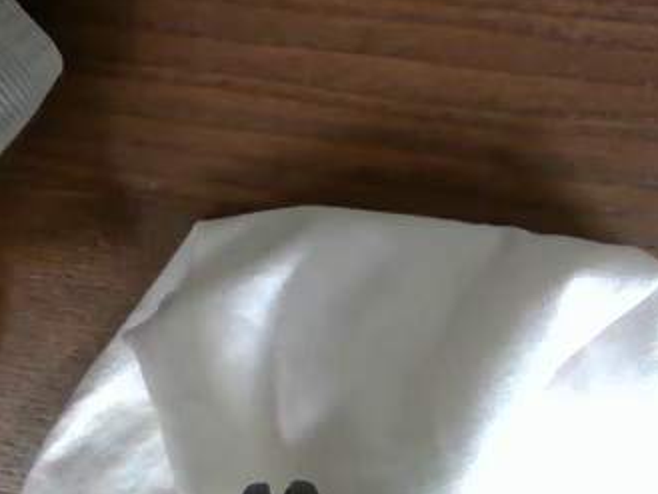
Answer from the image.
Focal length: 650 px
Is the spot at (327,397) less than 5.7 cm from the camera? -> No
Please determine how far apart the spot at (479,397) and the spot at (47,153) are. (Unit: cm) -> 11 cm
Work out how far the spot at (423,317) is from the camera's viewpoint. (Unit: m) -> 0.13 m
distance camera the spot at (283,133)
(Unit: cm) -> 14 cm
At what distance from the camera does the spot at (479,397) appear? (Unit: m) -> 0.12 m
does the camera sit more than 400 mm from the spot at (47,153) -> No
